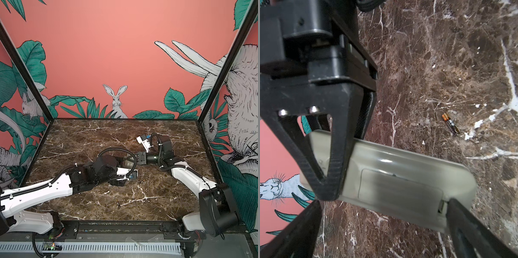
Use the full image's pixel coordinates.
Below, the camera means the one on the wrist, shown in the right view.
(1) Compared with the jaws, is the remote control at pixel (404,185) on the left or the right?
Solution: It's right for the remote control at pixel (404,185).
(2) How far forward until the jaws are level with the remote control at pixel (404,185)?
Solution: It's 0.3 inches.
